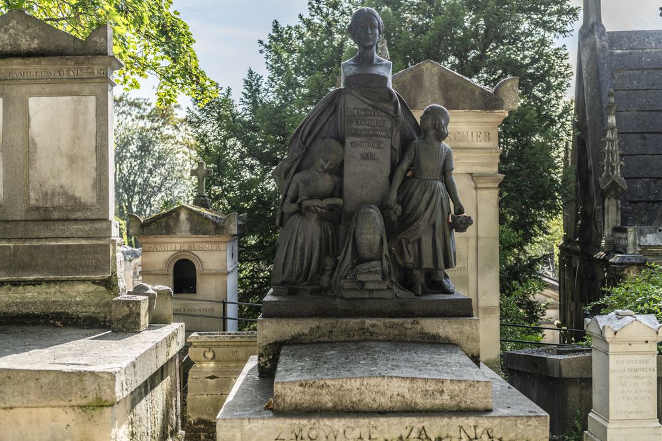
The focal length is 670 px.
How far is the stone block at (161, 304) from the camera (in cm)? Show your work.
Edge pixels: (163, 285), (161, 324)
Physical size ≈ 37.5 cm
Size in the image = √((163 − 161)² + (324 − 285)²) = 39 px
Depth = focal length × physical size / size in the image = 670 × 37.5 / 39 = 644.2 cm
